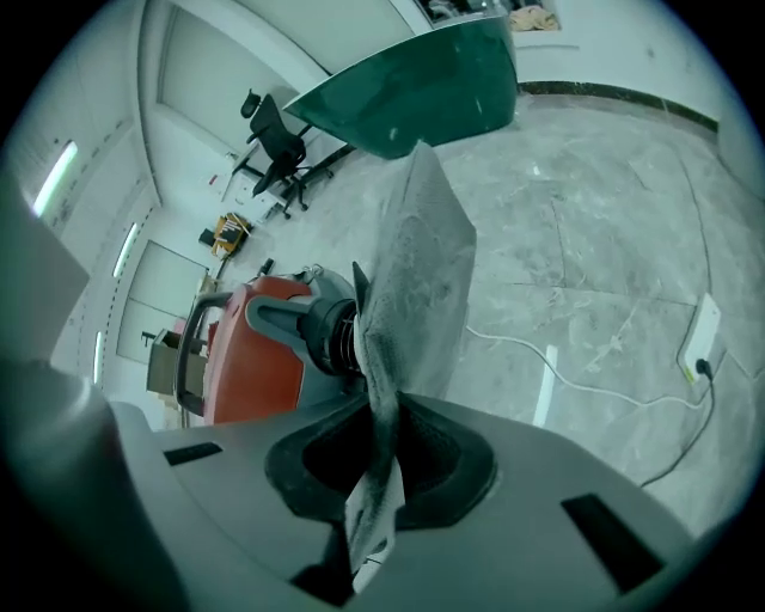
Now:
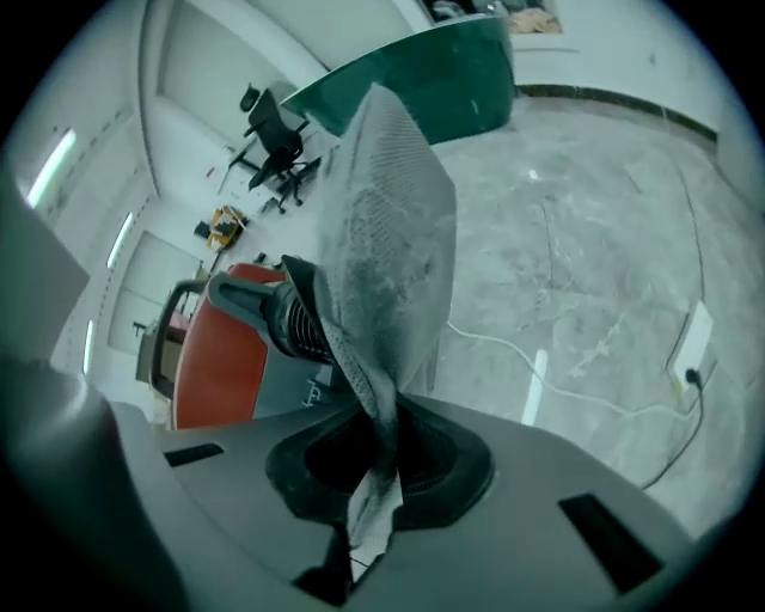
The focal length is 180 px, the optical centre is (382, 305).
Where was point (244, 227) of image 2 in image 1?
[249, 233]
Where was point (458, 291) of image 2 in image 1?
[474, 292]
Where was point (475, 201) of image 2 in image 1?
[485, 202]
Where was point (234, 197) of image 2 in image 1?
[238, 204]
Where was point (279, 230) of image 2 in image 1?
[284, 235]
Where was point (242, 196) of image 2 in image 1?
[246, 203]
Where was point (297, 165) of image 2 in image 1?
[300, 170]
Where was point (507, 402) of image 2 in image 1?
[525, 400]
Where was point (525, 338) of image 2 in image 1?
[542, 337]
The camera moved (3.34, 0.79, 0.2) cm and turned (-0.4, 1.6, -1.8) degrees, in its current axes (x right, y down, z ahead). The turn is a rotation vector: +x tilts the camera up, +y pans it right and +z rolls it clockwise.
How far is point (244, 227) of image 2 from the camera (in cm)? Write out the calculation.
In image 1: (249, 233)
Lens distortion: too large to triangulate
Depth by eye ≈ 285.4 cm
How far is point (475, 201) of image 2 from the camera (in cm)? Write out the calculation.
In image 1: (485, 202)
Lens distortion: too large to triangulate
Depth by eye ≈ 52.0 cm
